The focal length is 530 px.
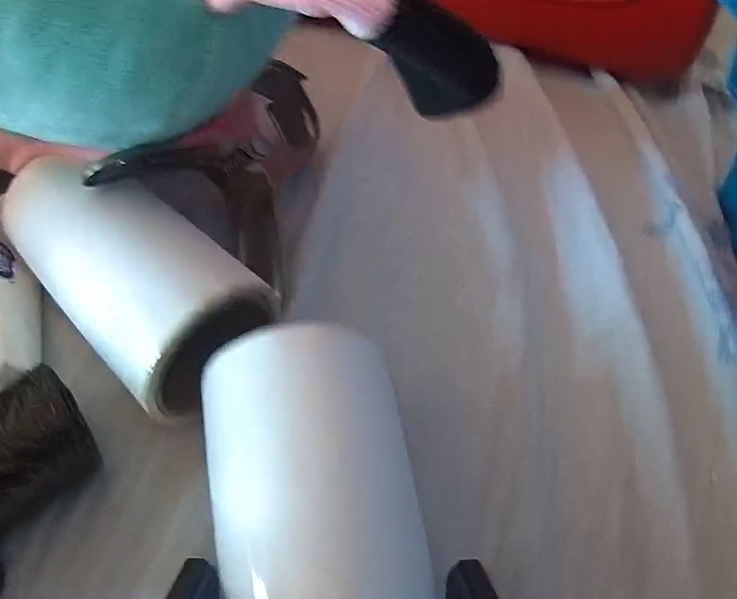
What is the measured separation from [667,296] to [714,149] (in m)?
0.146

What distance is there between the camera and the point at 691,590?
0.107m

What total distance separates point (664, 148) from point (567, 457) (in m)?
0.180

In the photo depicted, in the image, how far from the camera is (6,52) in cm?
7.7

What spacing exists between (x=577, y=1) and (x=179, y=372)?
0.257 meters

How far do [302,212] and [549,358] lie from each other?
92 millimetres

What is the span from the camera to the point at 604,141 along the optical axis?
220 mm

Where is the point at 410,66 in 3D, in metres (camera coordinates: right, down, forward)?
(0.009, -0.046, 0.098)

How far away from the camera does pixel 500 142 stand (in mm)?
212

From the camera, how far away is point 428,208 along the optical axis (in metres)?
0.185

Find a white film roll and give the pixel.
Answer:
(326, 558)

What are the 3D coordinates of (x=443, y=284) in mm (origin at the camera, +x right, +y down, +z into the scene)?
(23, -5, 165)

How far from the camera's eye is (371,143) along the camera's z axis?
0.671ft

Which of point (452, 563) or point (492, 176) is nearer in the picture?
point (452, 563)

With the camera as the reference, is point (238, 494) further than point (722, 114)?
No

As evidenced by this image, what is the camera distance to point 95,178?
131 mm

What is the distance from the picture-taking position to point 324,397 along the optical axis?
10.2 centimetres

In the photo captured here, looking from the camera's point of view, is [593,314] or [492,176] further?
[492,176]
